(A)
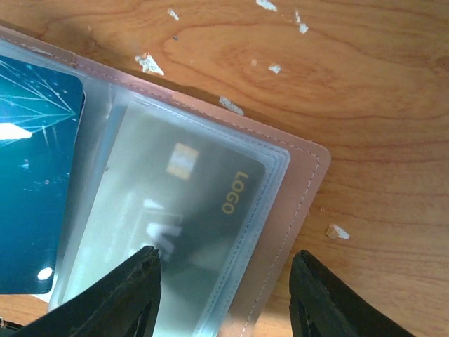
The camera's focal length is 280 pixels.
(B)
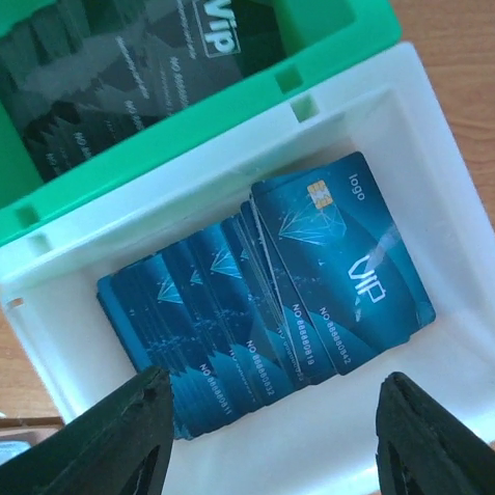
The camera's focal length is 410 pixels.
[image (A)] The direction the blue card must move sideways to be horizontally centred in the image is right.
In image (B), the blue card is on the right.
